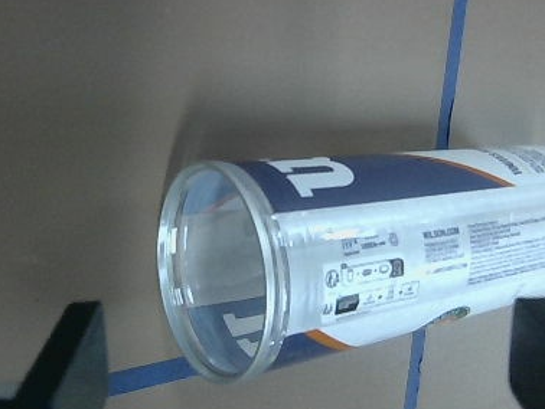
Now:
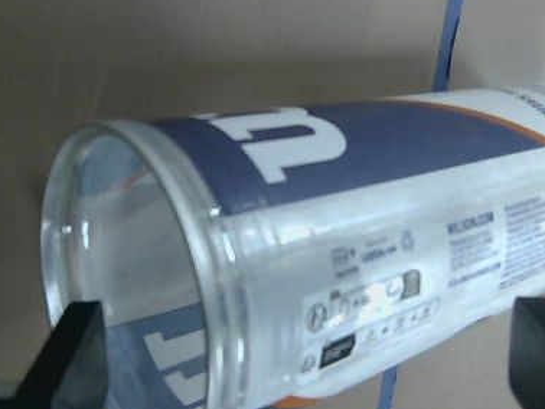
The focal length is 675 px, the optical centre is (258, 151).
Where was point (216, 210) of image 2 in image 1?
[271, 211]
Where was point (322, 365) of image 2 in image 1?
[337, 312]
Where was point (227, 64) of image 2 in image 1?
[279, 130]
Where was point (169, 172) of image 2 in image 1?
[245, 189]
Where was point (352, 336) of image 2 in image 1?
[356, 296]
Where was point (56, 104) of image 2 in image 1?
[170, 155]
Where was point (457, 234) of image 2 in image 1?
[430, 238]
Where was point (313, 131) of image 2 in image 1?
[333, 170]
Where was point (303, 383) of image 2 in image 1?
[325, 322]
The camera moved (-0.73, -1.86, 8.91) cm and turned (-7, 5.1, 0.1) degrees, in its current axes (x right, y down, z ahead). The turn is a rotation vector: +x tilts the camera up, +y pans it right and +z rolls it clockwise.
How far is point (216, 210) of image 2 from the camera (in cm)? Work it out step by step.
Same point in image 1: (271, 211)
Lens distortion: small
Corrected for the turn = (271, 211) rotated by (7, -5.1, -0.1) degrees = (211, 128)
Disparity in y = 128 - 210 = -82 px
Pixels from centre = 128 - 151 = -23 px
Depth = (focal length × move down - pixels from centre × move ahead) / disparity = (675 × (-1.86) - (-23) × 8.91) / (-82) = (-1255.5 - (-204.93)) / (-82) = -1050.57 / (-82) = 12.8 cm
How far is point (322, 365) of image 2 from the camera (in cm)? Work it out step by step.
Same point in image 1: (337, 312)
Lens distortion: small
Corrected for the turn = (337, 312) rotated by (7, -5.1, -0.1) degrees = (276, 226)
Disparity in y = 226 - 365 = -139 px
Pixels from centre = 226 - 151 = 75 px
Depth = (focal length × move down - pixels from centre × move ahead) / disparity = (675 × (-1.86) - 75 × 8.91) / (-139) = (-1255.5 - 668.25) / (-139) = -1923.75 / (-139) = 13.8 cm
